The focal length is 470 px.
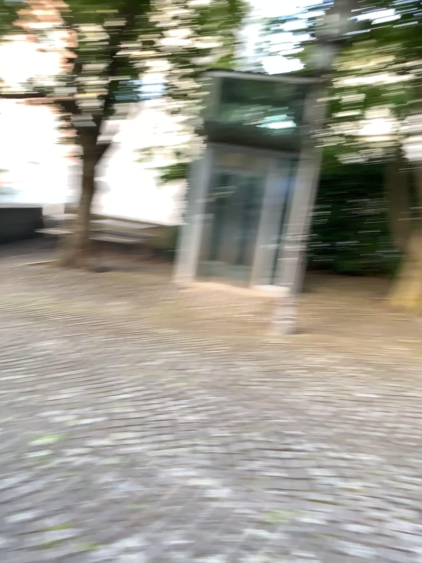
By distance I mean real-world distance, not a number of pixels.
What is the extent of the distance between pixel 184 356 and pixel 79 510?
225cm

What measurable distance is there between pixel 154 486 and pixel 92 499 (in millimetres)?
277

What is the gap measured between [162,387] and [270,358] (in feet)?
4.11

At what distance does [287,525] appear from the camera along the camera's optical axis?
6.26 feet

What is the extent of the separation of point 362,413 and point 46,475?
2.03 meters

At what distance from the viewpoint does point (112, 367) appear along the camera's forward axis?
3.68 m

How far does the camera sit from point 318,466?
2.38 meters

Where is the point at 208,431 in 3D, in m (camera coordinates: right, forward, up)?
(-0.01, 2.68, -0.90)

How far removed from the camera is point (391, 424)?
2.97m

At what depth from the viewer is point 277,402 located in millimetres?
3199

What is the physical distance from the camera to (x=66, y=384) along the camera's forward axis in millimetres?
3244

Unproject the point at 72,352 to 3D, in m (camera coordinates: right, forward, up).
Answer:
(-1.18, 3.98, -0.65)

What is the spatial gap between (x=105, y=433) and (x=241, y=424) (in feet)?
2.63

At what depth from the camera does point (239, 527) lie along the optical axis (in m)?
1.88

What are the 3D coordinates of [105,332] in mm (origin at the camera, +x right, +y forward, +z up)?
(-1047, 4660, -567)

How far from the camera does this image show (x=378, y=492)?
85.7 inches

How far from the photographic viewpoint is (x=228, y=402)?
10.3 ft
